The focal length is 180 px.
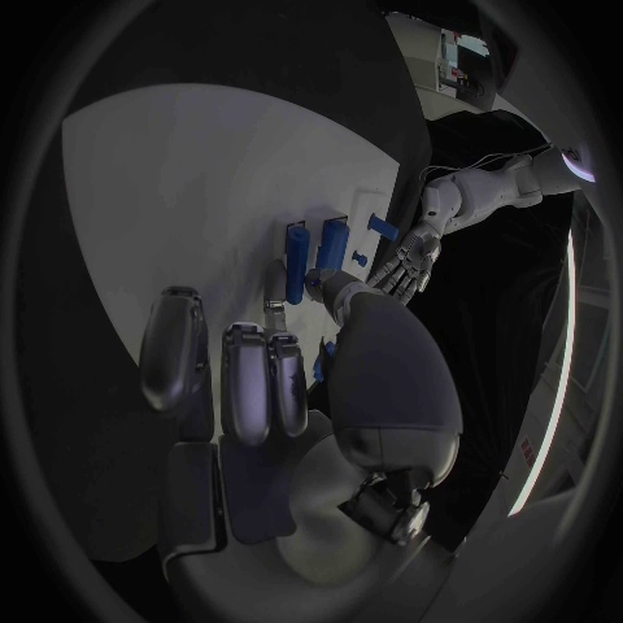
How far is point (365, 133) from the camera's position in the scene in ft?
0.494

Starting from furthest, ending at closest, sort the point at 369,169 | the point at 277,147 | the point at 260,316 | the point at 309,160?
the point at 369,169 → the point at 260,316 → the point at 309,160 → the point at 277,147

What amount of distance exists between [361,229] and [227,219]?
0.200 meters

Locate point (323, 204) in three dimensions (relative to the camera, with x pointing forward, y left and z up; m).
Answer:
(0.153, -0.016, 0.080)

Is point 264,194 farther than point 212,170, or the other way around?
point 264,194

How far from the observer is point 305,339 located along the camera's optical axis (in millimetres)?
249

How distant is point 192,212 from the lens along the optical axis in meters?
0.075

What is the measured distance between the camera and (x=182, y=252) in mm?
79

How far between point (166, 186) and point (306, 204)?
10.6 cm

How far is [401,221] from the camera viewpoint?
0.455 m

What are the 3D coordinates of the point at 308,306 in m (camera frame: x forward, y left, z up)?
(0.213, -0.001, 0.004)

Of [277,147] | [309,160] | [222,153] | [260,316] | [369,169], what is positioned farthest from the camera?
[369,169]

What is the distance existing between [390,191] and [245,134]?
28.9 centimetres

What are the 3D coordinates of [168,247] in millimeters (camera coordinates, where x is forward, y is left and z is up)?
(71, 72, 26)

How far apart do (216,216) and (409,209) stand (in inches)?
23.82

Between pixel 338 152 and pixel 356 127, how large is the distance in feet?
0.125

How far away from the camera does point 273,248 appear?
0.432 ft

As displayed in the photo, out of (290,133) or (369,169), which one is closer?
(290,133)

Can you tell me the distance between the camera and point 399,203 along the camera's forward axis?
14.19 inches

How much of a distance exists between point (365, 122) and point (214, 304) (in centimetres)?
20.8

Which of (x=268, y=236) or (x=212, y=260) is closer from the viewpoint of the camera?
(x=212, y=260)

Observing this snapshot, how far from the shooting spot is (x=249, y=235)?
11.0cm

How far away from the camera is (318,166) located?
0.128 metres
